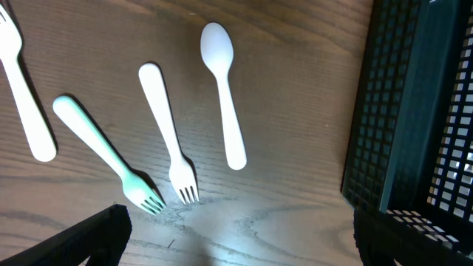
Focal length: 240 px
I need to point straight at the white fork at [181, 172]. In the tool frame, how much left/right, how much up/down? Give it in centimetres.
6.4 centimetres left, 8.5 centimetres down.

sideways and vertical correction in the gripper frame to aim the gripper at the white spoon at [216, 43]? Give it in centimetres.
2.3 centimetres left, 4.7 centimetres up.

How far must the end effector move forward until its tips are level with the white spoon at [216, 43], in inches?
7.7 inches.

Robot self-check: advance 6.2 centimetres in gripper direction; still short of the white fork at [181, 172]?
Yep.

